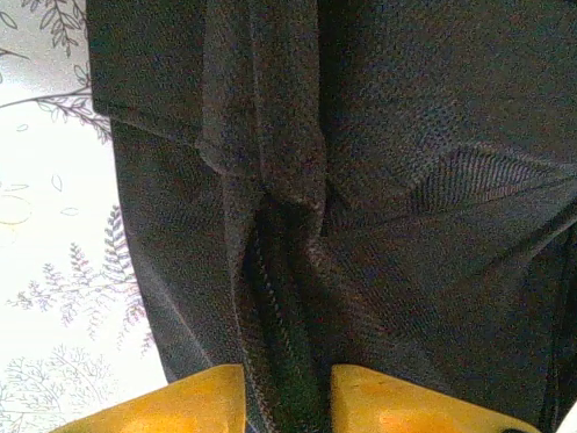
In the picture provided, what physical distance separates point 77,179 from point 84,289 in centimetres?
4.6

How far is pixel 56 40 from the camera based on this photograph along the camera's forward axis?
14.9cm

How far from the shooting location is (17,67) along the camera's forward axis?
14.6 centimetres

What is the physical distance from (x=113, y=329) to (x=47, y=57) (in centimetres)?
11.2

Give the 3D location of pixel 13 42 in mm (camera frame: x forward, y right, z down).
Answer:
(143, -88, -56)

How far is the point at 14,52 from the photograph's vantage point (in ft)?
0.471

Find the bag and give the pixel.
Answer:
[426,114]

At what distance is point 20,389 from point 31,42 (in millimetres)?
135

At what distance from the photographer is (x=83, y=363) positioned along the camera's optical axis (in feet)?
0.632

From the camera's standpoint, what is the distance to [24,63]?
146mm

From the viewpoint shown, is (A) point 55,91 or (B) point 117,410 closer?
(B) point 117,410

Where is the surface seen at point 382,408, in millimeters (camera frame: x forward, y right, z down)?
(71, 15, 30)

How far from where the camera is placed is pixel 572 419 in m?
0.598

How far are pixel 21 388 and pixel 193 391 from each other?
5.71 inches

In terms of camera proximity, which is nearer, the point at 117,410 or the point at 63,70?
the point at 117,410

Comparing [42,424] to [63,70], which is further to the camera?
[42,424]

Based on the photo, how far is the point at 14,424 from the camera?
185 millimetres

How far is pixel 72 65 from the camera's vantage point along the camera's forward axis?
0.505 feet
